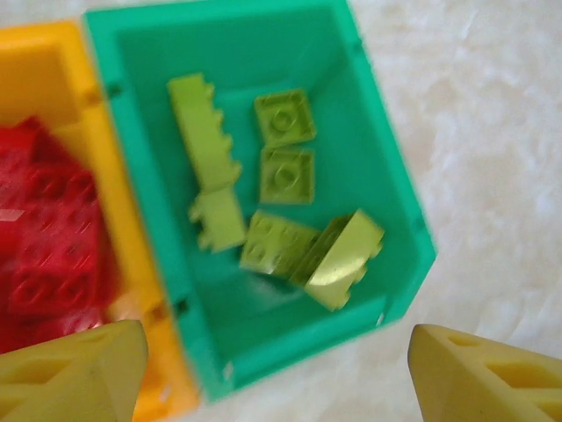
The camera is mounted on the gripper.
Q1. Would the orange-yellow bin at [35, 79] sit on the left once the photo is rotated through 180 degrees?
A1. no

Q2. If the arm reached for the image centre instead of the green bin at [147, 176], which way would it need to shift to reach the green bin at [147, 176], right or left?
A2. left

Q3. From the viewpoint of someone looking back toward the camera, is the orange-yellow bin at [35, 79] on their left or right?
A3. right

